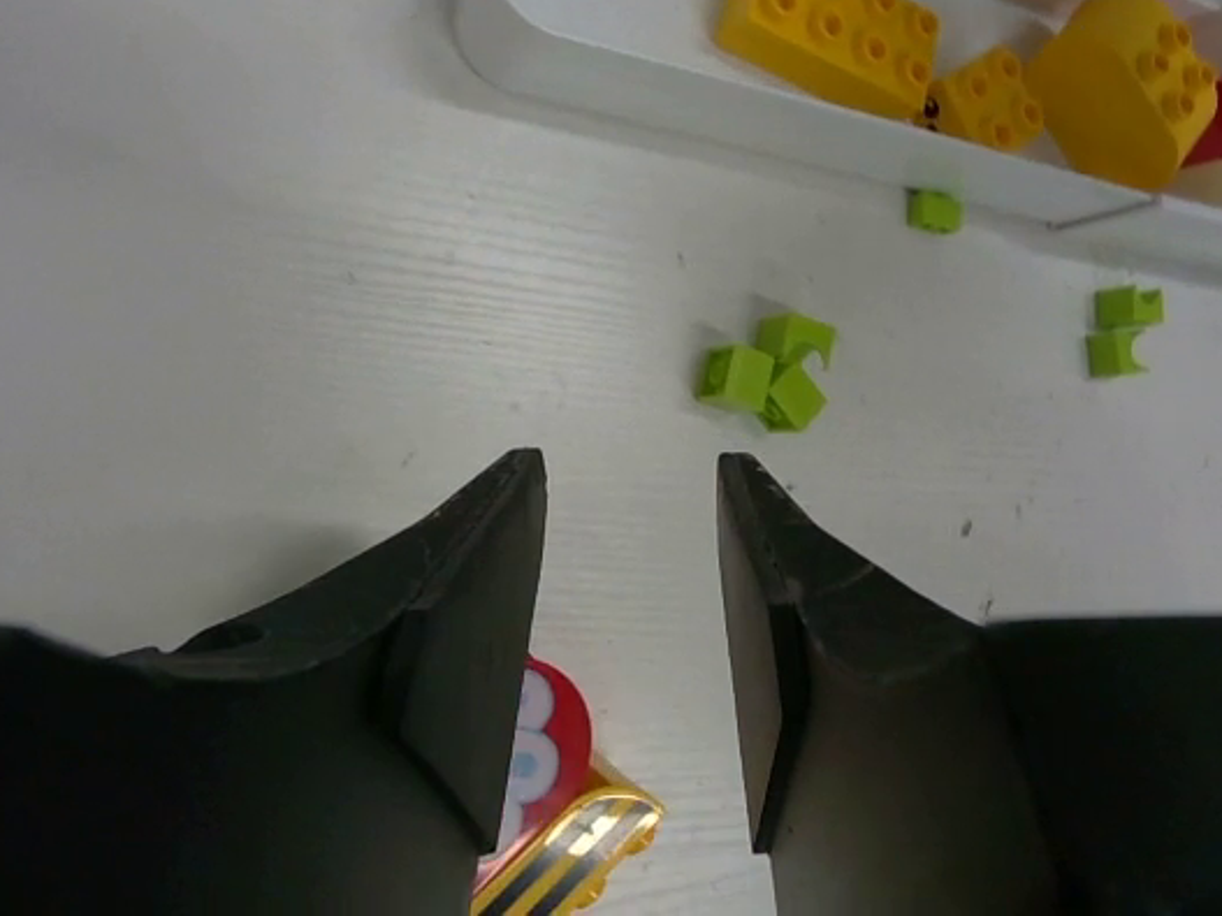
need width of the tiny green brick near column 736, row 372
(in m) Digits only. 0.019
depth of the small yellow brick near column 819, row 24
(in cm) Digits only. 25.0
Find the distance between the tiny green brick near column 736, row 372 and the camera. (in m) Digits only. 0.243
